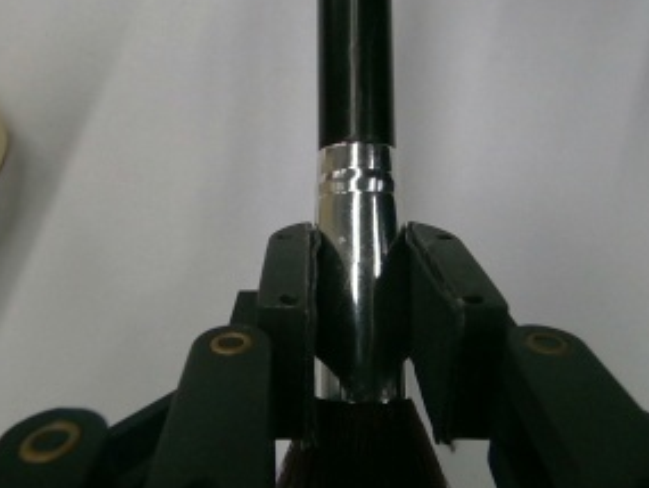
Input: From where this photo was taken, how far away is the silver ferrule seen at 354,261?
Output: 0.083 meters
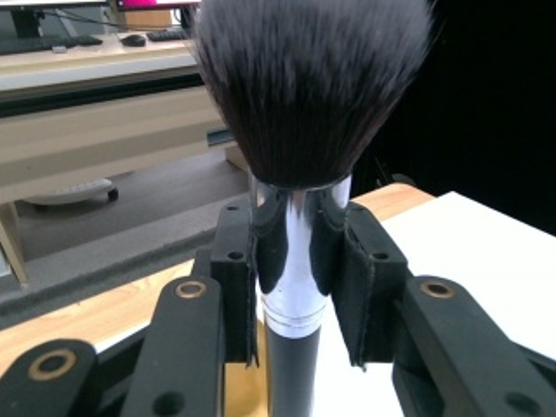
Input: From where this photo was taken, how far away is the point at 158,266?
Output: 1.423 meters
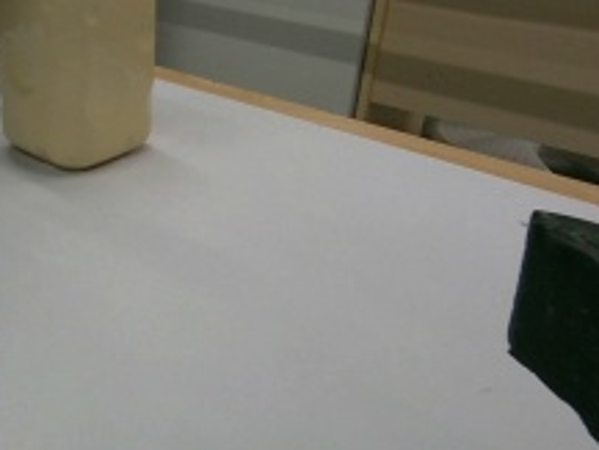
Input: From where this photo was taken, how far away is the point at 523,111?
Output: 1.467 meters
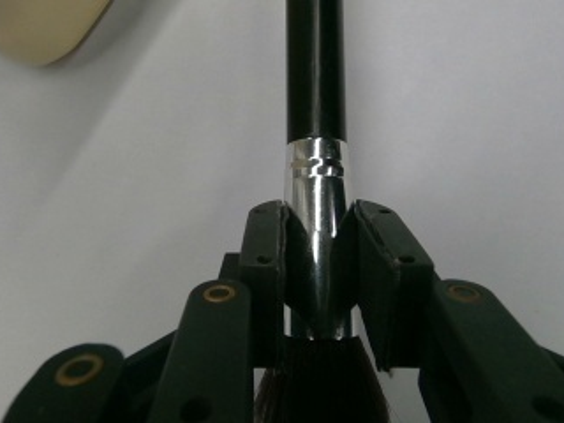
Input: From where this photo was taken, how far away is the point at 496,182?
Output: 0.132 meters
